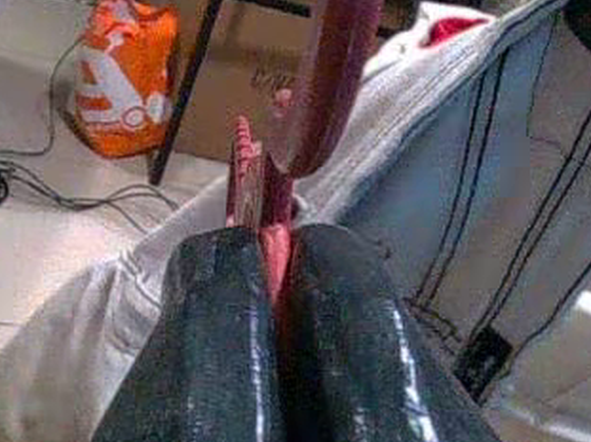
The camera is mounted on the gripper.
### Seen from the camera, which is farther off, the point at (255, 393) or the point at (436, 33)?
point at (436, 33)

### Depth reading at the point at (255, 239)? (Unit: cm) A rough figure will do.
9

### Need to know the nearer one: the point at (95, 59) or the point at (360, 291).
point at (360, 291)

